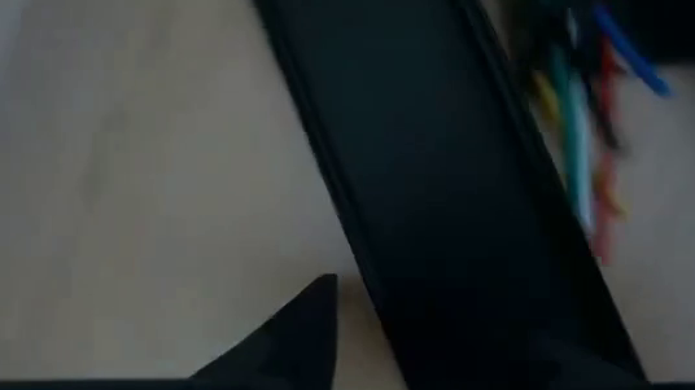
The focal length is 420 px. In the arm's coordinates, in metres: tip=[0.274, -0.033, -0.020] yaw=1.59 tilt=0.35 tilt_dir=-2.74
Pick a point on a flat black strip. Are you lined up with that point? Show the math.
Flat black strip: pixel (447, 246)
Going straight down, the gripper lands at: (386, 293)
Offset right in the image ≈ 0.014 m
Offset up in the image ≈ 0.014 m
Image right, in the arm's axes = (cos(yaw), sin(yaw)) = (cos(1.59), sin(1.59)) = (-0.019, 1.000)
Image up, in the arm's axes = (-sin(yaw), cos(yaw)) = (-1.000, -0.019)
Move = offset right × image right + offset up × image up = 0.014 × (-0.019, 1.000) + 0.014 × (-1.000, -0.019) = (-0.014, 0.014) m
Goal = tip + move = (0.274, -0.033) + (-0.014, 0.014) = (0.260, -0.019) m
Length of the move = √((-0.014)² + 0.014²) = 0.01980 m
Lined up (within 0.02 m)? 0.01980 < 0.02, so yes
